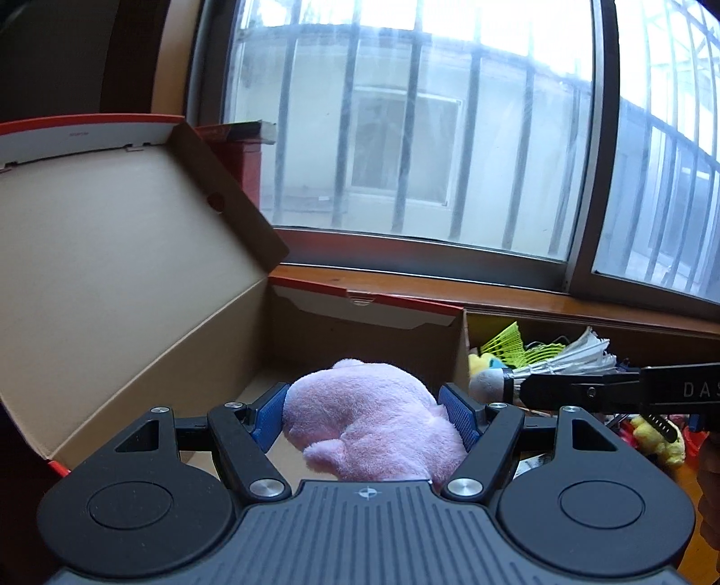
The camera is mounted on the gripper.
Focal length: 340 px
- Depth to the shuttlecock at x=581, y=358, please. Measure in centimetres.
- ~16.7 centimetres
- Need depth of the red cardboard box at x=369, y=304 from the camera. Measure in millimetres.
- ~382 millimetres
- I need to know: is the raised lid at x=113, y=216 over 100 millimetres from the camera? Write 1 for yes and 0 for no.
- 1
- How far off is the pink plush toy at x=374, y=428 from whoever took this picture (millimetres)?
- ~117 millimetres
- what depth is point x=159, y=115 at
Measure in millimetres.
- ~292 millimetres
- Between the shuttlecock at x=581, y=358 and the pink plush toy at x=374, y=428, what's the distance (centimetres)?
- ~13.3 centimetres
